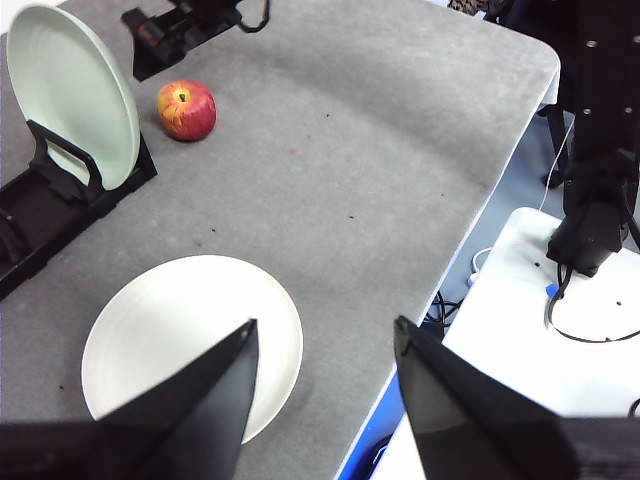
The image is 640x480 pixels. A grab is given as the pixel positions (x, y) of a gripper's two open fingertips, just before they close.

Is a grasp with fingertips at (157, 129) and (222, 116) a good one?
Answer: No

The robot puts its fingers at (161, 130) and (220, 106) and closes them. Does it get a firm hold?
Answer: Yes

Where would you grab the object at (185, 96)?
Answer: [[154, 116], [218, 103]]

